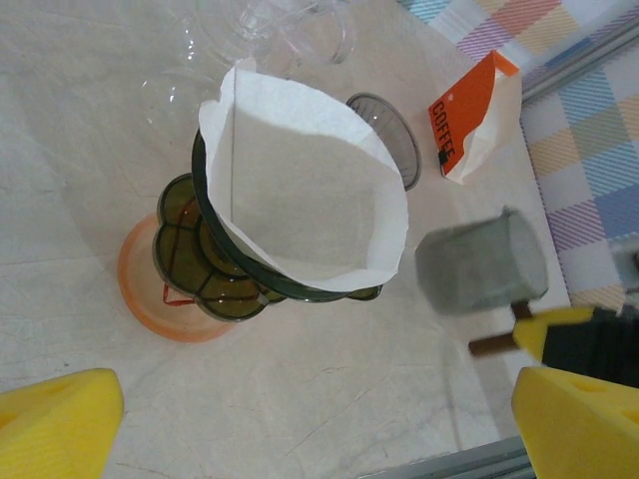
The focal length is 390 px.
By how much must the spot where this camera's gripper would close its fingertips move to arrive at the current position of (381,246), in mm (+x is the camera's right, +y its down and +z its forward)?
(32, -32, 97)

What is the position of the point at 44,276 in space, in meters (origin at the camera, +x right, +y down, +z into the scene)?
(-0.173, 0.023, 0.249)

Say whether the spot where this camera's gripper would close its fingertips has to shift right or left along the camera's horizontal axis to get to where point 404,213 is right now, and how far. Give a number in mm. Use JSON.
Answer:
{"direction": "right", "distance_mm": 45}

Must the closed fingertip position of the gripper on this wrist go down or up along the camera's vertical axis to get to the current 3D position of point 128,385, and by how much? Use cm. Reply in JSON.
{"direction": "down", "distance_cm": 6.1}

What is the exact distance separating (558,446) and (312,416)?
0.926ft

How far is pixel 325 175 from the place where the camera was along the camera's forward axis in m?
0.204

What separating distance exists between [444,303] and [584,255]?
1.880 ft

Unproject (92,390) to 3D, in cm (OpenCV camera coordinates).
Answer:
(-4.7, 3.2, 8.2)

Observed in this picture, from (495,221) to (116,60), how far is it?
0.359 m

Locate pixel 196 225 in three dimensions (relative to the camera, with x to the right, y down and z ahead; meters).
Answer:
(-0.066, -0.009, 0.220)

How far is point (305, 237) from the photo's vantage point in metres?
0.217

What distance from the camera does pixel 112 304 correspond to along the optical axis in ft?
0.878

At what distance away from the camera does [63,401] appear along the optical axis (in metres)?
0.073

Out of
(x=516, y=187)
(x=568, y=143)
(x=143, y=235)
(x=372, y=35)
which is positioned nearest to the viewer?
(x=143, y=235)

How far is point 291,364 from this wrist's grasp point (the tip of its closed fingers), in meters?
0.255

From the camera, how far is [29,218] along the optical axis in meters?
0.254

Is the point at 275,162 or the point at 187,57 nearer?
the point at 275,162

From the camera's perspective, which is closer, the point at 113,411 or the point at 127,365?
the point at 113,411

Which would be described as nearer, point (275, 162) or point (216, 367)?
point (275, 162)

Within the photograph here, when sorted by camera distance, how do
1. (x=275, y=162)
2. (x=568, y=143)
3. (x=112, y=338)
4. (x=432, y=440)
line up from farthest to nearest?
(x=568, y=143)
(x=432, y=440)
(x=112, y=338)
(x=275, y=162)

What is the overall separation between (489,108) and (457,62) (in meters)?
0.300

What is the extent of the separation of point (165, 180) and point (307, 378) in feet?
0.679

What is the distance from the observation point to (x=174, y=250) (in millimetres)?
211

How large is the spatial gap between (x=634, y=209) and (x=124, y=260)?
862mm

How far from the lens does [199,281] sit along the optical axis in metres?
0.213

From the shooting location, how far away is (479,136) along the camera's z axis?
54.2cm

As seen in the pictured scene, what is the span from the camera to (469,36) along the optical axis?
76.6 centimetres
